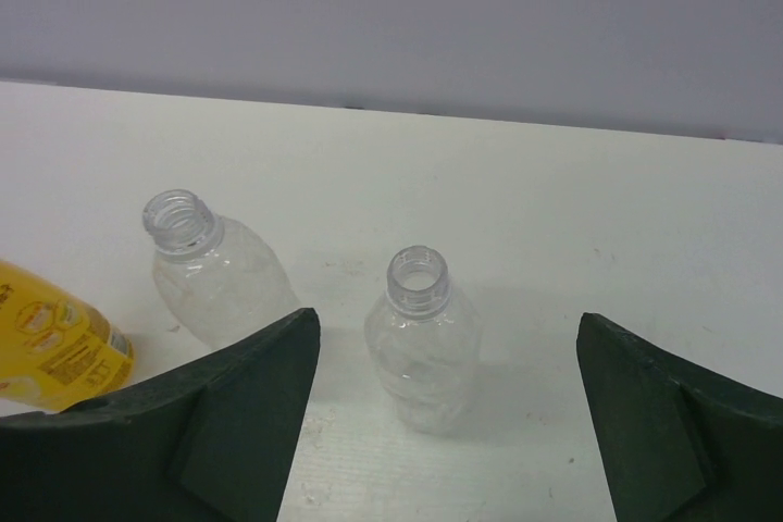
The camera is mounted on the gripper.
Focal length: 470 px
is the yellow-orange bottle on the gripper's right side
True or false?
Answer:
False.
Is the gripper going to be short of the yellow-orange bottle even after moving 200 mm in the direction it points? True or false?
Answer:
False.
